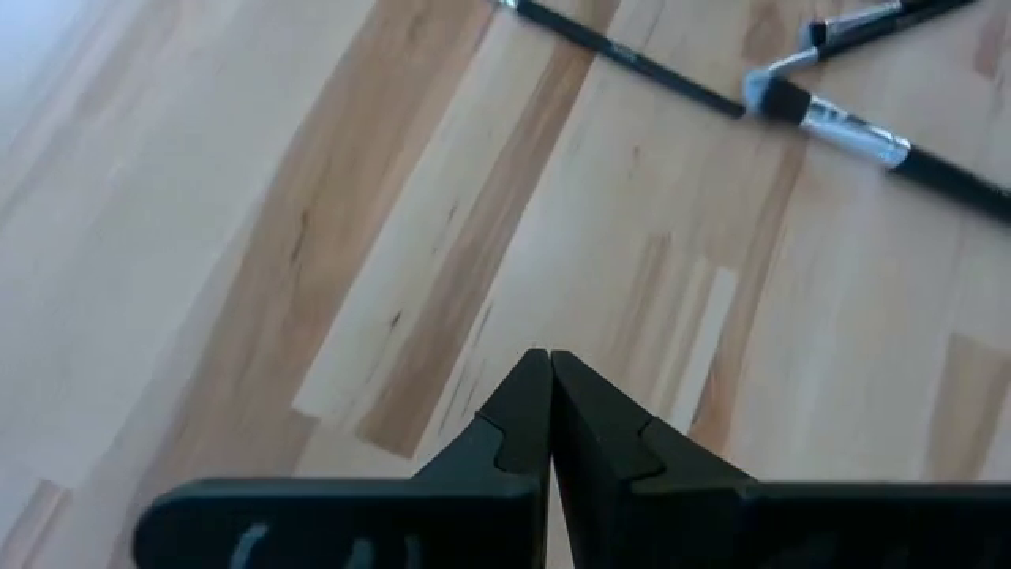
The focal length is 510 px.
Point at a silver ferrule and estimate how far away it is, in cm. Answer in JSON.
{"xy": [830, 124], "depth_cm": 21.2}
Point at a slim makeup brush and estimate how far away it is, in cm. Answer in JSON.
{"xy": [777, 100], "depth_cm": 21.0}
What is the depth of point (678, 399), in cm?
18.8
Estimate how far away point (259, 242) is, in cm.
17.6
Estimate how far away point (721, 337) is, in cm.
19.5
